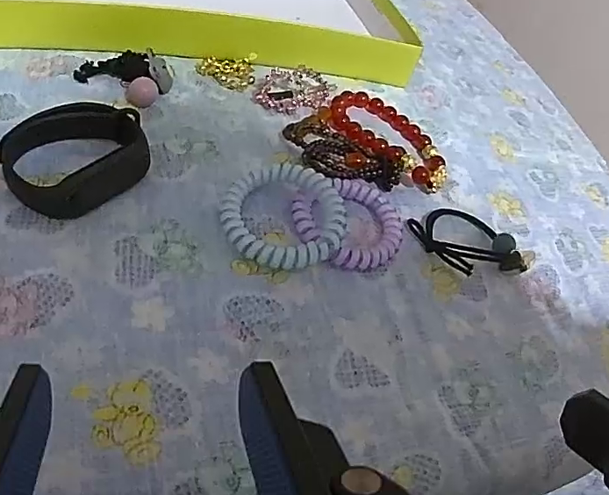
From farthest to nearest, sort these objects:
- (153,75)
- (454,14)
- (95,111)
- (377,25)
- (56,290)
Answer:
(454,14) → (377,25) → (153,75) → (95,111) → (56,290)

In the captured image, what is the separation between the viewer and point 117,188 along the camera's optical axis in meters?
0.209

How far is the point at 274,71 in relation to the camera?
1.030 feet

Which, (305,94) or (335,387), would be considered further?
(305,94)

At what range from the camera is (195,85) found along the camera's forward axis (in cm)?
28.1

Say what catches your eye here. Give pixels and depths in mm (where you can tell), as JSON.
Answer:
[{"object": "bench", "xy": [151, 319], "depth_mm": 183}, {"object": "yellow-green tray", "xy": [195, 39], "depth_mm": 289}, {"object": "black wristband", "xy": [76, 159]}]

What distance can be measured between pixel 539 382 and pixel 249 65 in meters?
0.235

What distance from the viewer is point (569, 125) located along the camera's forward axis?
426mm

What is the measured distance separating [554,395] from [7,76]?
31.4 centimetres

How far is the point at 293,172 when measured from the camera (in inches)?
9.38

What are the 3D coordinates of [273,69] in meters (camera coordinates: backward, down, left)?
(-0.315, -0.106, 0.015)

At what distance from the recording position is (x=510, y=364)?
0.747 feet

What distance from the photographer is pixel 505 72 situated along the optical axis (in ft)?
1.460

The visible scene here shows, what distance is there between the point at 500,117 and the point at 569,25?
1.063 m

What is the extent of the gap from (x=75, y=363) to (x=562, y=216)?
0.982ft

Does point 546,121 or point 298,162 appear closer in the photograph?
point 298,162

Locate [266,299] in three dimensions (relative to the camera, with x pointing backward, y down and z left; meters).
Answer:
(-0.205, 0.020, 0.014)

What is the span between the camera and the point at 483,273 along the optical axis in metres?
0.260
